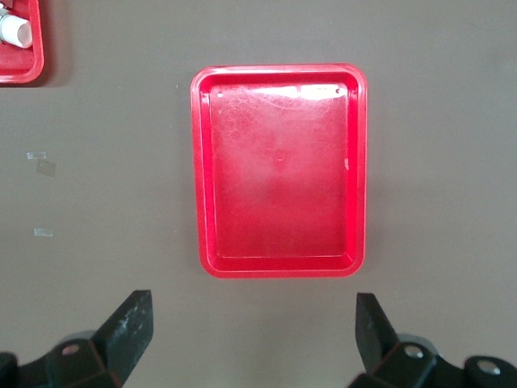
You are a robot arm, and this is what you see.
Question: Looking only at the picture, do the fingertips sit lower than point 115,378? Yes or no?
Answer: No

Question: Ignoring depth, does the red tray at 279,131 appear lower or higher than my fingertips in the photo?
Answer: Higher

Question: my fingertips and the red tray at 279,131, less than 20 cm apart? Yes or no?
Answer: No

